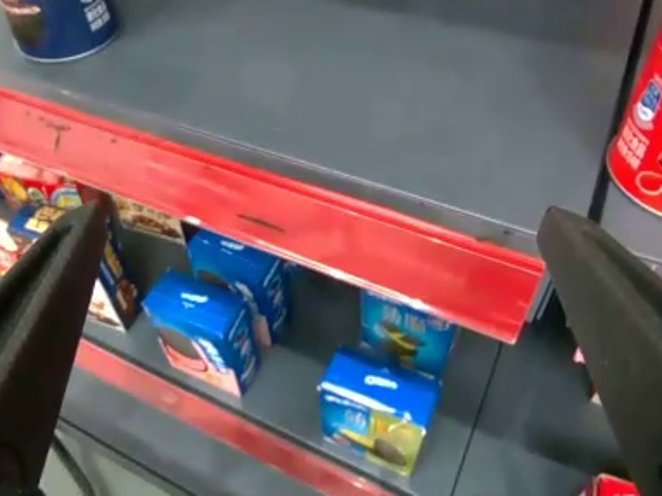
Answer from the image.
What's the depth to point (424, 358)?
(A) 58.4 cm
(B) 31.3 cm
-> A
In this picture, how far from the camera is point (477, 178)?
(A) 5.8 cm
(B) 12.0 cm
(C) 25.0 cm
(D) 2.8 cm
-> C
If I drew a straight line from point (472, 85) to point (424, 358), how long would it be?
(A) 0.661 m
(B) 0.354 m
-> B
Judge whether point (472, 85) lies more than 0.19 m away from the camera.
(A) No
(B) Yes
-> B
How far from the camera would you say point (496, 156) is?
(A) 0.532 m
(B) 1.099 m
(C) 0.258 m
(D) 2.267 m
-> C
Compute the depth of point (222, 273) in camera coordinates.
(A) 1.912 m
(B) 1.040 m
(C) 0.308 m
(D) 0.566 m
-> D
